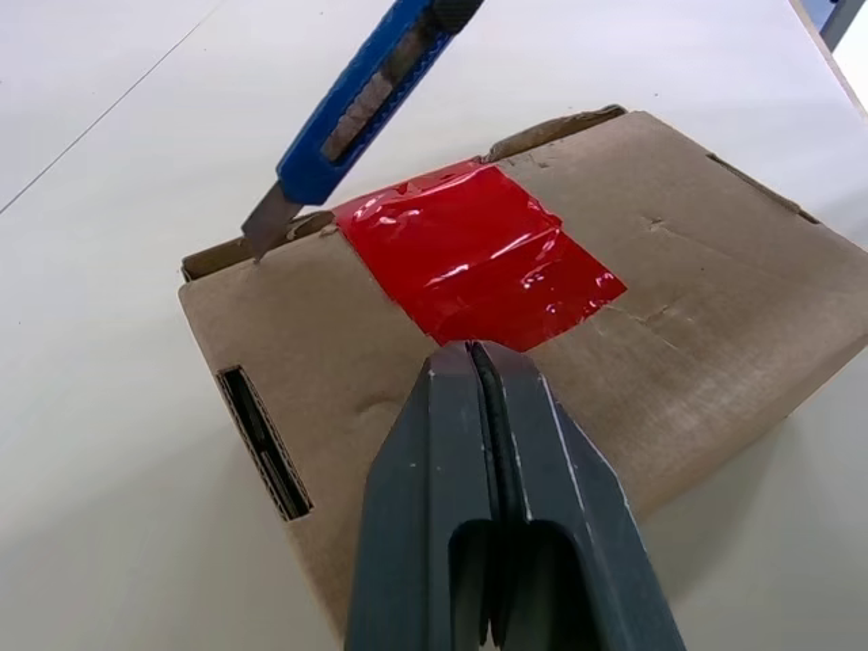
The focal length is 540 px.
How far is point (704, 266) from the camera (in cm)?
12.8
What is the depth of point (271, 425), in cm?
10.0
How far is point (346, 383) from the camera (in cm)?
10.5
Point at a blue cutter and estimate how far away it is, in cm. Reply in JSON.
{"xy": [357, 111], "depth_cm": 11.2}
